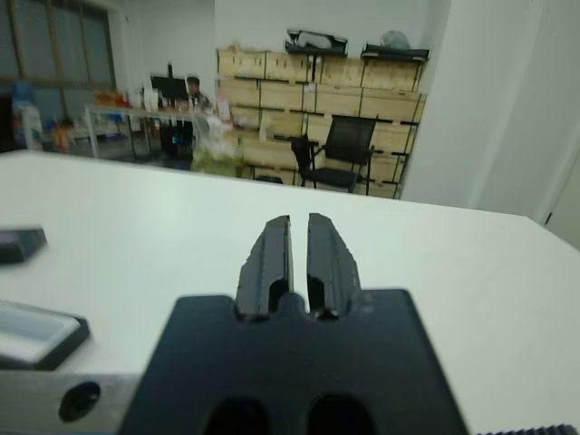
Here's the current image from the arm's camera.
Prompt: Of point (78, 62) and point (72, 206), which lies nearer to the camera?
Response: point (72, 206)

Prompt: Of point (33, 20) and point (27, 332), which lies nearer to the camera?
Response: point (27, 332)

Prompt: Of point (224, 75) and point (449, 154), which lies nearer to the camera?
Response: point (449, 154)

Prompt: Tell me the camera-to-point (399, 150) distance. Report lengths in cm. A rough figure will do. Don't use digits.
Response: two hundred fifty-one centimetres

